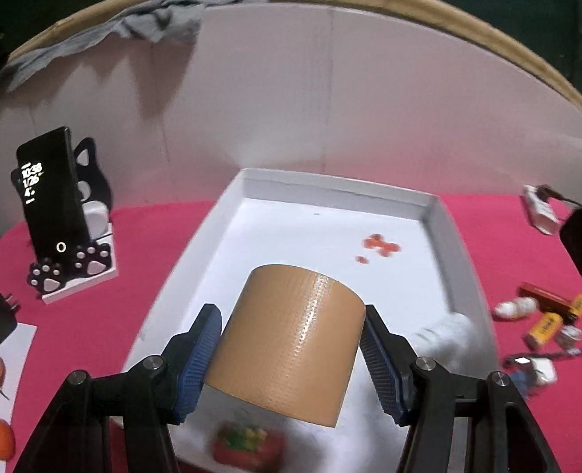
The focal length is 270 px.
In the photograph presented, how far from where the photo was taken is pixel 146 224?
303 mm

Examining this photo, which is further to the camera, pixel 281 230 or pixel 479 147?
pixel 479 147

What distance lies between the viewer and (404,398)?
6.3 cm

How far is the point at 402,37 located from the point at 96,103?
1.203 feet

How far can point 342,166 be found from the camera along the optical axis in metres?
0.344

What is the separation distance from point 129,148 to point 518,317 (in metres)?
0.475

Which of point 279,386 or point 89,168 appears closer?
point 279,386

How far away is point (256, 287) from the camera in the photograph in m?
0.092

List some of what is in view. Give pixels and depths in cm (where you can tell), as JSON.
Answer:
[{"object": "white tray", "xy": [335, 185], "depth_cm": 32.5}, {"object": "cat-paw holder", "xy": [73, 272], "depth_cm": 20.8}, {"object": "phone", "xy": [50, 194]}]

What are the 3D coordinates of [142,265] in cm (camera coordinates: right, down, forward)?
(-15.2, 2.8, 25.1)

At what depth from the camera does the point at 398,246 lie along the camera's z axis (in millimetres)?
287

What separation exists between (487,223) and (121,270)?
478 mm

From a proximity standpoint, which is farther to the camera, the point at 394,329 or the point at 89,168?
the point at 89,168

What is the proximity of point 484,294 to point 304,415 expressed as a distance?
10.26 inches

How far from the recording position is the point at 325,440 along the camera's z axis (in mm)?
139

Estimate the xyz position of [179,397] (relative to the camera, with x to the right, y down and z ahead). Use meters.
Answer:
(-0.031, 0.045, 0.063)

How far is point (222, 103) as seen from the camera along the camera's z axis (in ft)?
0.894

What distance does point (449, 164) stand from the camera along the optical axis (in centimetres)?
36.0
